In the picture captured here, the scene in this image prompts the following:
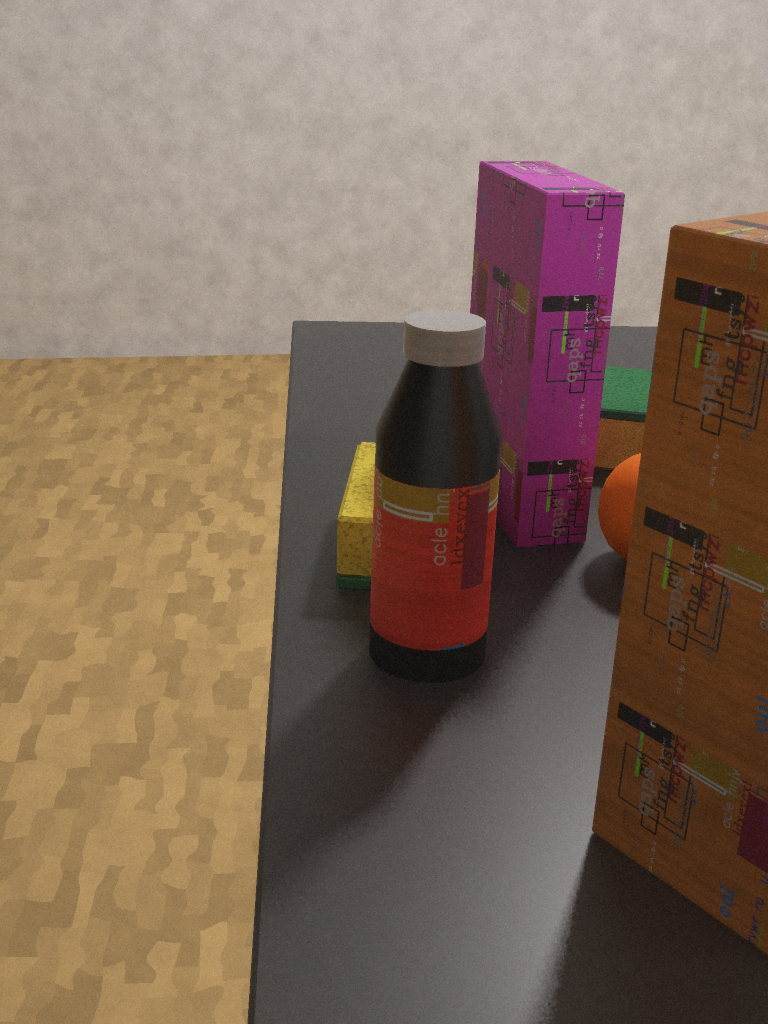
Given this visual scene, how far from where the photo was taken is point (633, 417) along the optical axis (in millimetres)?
663

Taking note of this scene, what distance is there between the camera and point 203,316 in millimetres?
3193

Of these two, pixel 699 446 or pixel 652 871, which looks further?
pixel 652 871

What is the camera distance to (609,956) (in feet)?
1.109

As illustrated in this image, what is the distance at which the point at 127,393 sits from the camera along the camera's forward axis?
292.5 cm

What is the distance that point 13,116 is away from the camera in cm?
290.9

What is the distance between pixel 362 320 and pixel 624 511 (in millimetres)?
2788

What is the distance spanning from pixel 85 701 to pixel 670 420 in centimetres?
148.6

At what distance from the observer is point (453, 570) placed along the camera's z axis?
0.448m

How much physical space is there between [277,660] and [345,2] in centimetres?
278.7

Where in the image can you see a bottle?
[435, 504]

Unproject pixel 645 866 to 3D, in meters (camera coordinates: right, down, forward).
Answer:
(0.082, 0.112, 0.371)

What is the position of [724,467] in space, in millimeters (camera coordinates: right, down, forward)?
(90, -12, 311)

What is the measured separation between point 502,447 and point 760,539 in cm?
29.0

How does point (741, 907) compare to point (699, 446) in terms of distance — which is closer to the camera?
point (699, 446)

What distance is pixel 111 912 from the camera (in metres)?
1.310

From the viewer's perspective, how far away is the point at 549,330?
21.17 inches

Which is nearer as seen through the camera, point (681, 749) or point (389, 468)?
point (681, 749)
